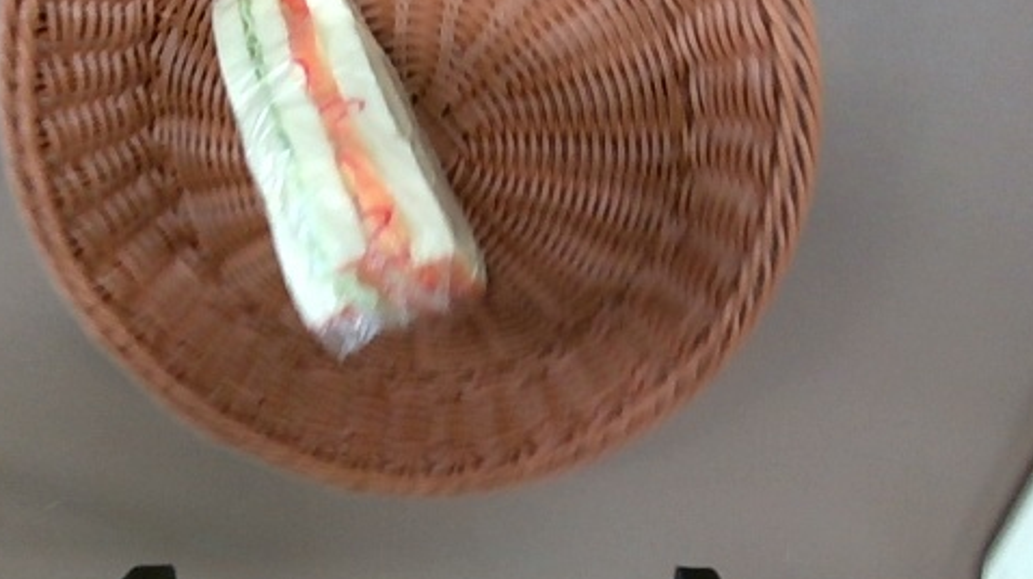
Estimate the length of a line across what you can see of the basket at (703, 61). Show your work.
Real size: about 29.1 cm
Edge pixels: (3, 138), (817, 138)
Apparent size = 817 - 3 = 814 px
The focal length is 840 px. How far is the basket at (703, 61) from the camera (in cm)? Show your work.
Distance from the camera = focal length * real size / apparent size = 840 * 29.1 / 814 = 30.0 cm
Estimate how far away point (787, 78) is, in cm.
28.0
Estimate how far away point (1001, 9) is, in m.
0.315
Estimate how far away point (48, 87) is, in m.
0.301
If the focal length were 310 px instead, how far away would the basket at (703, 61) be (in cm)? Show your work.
Distance from the camera = focal length * real size / apparent size = 310 * 29.1 / 814 = 11.1 cm
